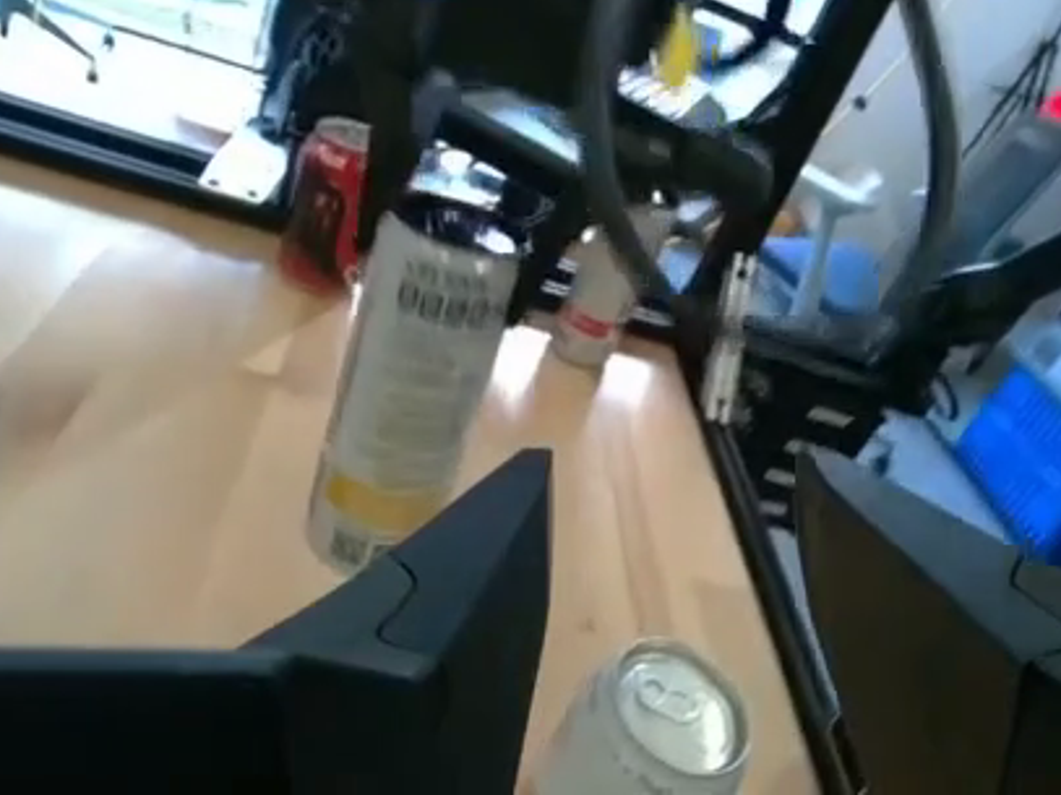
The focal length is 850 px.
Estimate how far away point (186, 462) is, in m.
0.463
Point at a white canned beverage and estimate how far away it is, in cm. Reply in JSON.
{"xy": [653, 733], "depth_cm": 28.5}
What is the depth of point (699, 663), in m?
0.321
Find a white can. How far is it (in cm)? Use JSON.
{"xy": [590, 324], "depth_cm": 69.2}
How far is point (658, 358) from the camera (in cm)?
77.9
